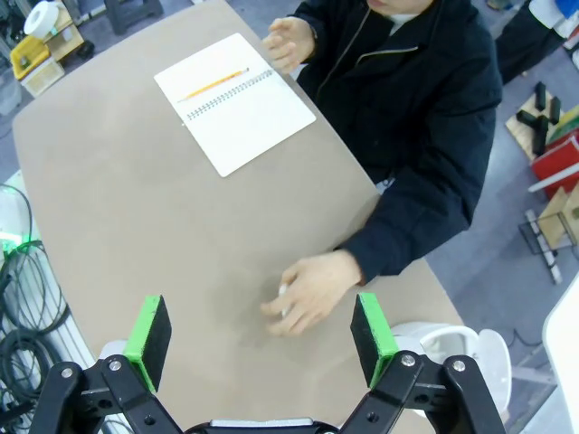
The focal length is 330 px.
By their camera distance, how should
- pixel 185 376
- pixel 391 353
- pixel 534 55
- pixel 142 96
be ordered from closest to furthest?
pixel 391 353
pixel 185 376
pixel 142 96
pixel 534 55

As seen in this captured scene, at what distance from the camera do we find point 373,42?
54.2 centimetres

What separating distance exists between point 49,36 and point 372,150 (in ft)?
6.23

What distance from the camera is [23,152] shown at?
0.54m

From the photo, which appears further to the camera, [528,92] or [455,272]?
[528,92]

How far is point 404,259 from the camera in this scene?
48.0 centimetres

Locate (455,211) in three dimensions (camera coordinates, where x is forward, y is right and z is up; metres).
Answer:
(0.490, 0.271, 0.023)

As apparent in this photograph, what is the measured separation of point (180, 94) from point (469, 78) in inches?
20.96

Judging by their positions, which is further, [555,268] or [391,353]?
[555,268]

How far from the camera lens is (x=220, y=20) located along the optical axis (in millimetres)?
644

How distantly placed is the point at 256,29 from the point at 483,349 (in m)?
1.89

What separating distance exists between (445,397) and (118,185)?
0.60m

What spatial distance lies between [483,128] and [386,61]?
213mm

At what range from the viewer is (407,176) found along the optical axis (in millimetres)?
525

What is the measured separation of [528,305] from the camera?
151.3 cm

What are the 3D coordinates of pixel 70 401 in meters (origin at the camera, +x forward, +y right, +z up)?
(0.070, -0.063, -0.051)

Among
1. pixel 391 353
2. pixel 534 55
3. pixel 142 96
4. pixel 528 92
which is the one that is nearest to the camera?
pixel 391 353

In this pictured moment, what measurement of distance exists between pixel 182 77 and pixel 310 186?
34.8cm

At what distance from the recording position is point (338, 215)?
569 mm

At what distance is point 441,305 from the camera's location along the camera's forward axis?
55.2 cm

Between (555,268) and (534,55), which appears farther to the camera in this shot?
(555,268)

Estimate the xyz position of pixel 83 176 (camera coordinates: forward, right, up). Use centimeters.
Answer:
(54.7, -39.7, 9.4)

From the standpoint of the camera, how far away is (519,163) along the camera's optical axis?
1.69 meters
